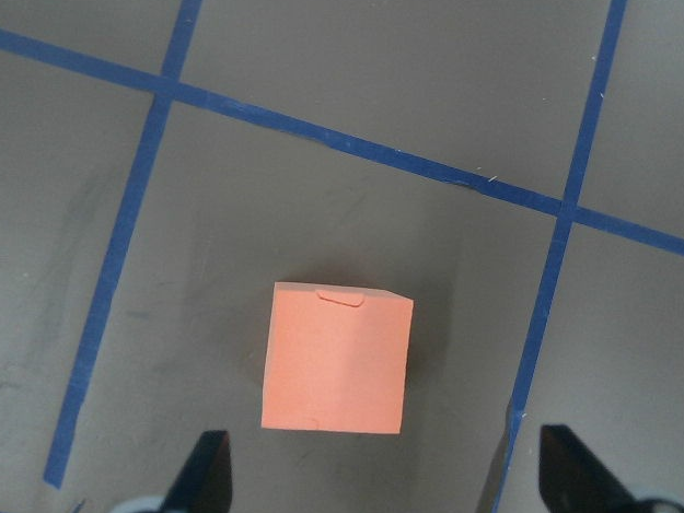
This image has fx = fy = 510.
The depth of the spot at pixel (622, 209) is 30.4 centimetres.
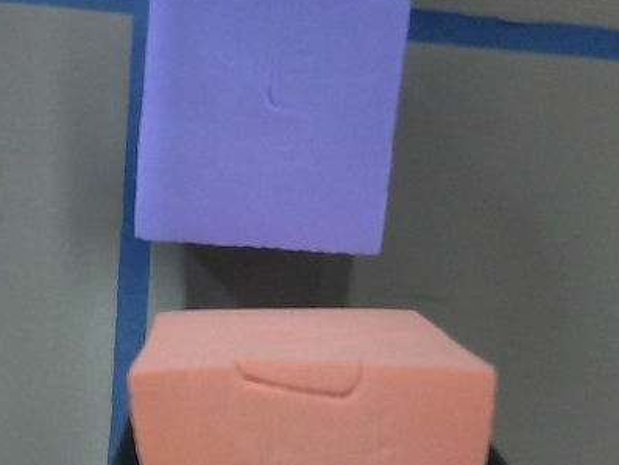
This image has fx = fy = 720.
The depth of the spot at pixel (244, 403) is 11.8 centimetres.
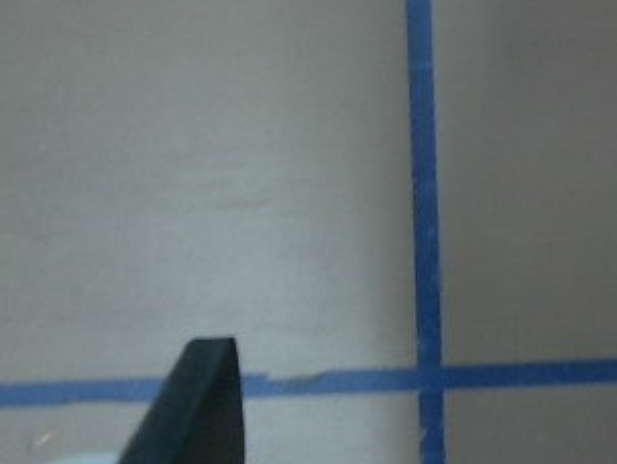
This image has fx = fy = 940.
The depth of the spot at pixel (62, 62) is 36.3 centimetres.
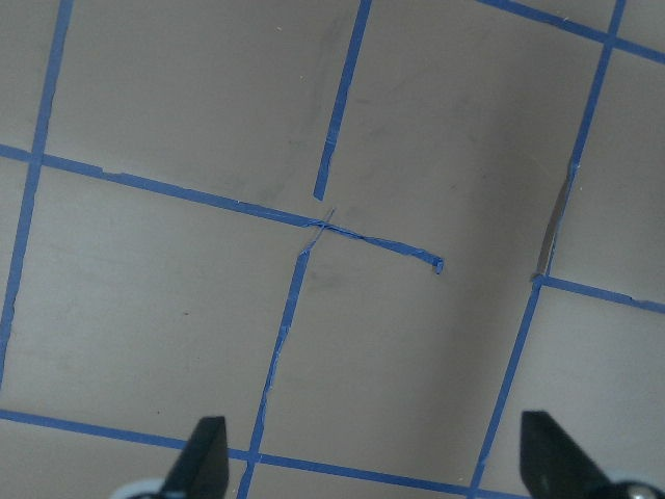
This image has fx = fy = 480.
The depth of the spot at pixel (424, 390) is 49.0 centimetres.
